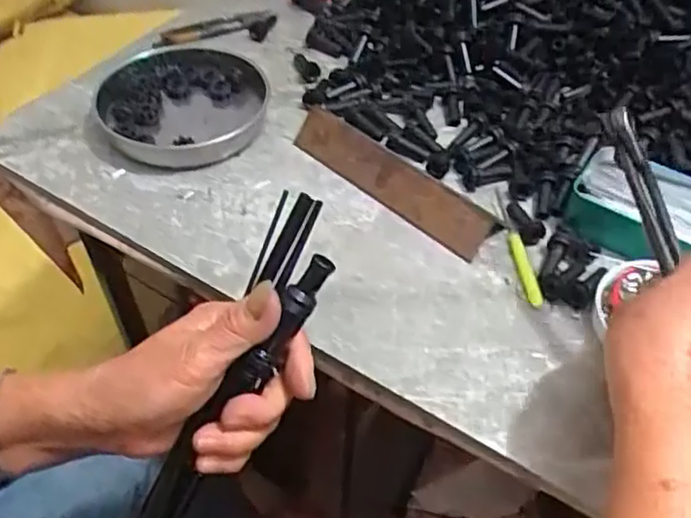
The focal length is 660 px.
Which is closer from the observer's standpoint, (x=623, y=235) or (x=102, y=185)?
(x=623, y=235)

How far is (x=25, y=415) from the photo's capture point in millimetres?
342

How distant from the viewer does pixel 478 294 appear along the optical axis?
45.0 cm

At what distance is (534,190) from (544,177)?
0.013 m

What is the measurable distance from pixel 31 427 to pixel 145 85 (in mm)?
348

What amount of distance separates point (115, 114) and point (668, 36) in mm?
504

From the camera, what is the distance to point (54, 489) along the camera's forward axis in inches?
22.92

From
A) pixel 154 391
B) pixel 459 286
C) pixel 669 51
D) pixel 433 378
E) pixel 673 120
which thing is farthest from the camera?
pixel 669 51

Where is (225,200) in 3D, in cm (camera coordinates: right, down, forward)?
(-9.4, -4.6, 51.5)

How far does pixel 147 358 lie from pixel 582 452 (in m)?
0.248

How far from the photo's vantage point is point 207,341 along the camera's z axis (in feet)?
1.116

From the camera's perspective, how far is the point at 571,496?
36.2 centimetres

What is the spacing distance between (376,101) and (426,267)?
195 mm

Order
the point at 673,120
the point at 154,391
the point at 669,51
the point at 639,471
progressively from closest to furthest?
the point at 639,471, the point at 154,391, the point at 673,120, the point at 669,51

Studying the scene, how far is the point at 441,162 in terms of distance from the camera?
53.7 cm

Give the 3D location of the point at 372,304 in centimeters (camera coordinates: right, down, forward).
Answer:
(1.8, 3.1, 44.7)

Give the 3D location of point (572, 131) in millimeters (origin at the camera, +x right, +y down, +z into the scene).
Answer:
(188, -106, 546)

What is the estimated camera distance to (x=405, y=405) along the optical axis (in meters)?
0.403

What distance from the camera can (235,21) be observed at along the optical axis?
0.688 m

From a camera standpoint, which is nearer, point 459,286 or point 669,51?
point 459,286

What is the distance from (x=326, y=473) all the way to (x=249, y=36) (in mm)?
538

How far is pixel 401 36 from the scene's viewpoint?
0.629 m

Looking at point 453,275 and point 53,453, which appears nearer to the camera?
point 53,453
